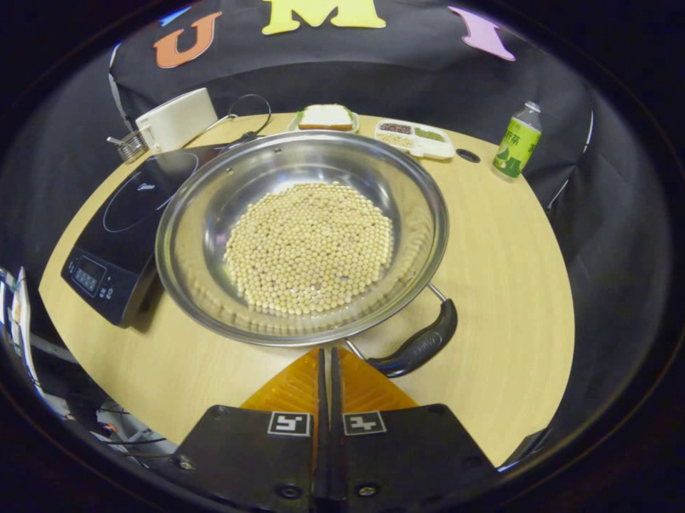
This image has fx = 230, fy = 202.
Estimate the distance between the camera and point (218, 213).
22.9 cm
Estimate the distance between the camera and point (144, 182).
26.0 cm
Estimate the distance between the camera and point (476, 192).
32.9 cm
